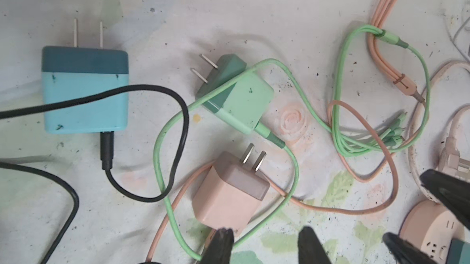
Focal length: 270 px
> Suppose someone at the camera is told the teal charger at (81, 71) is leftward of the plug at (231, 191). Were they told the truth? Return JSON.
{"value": "yes"}
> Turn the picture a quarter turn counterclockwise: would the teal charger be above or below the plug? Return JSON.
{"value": "below"}
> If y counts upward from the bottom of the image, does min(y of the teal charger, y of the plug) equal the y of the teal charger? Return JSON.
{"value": "no"}
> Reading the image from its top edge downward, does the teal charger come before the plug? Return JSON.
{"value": "yes"}
